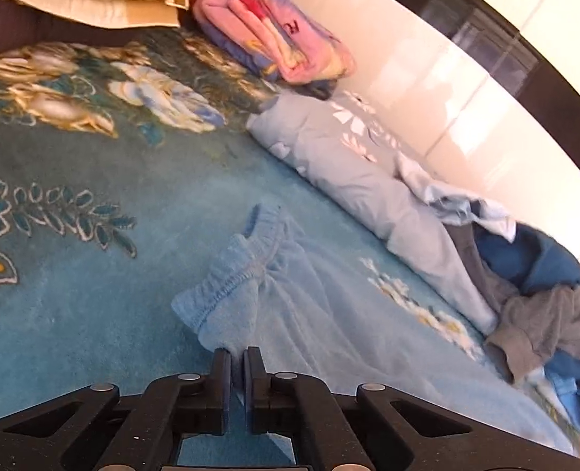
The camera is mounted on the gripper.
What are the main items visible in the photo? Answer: Blankets, a light blue cloth item and dark gripper jaws
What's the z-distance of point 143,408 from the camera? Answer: 78 mm
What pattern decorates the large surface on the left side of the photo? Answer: It is decorated with a pattern of flowers and leaves.
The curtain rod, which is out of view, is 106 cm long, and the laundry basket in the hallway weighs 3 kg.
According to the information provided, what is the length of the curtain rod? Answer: The curtain rod is 106 cm long.
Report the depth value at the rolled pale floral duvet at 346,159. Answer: 553 mm
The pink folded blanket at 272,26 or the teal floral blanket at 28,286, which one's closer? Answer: The teal floral blanket
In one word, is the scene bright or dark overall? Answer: Bright
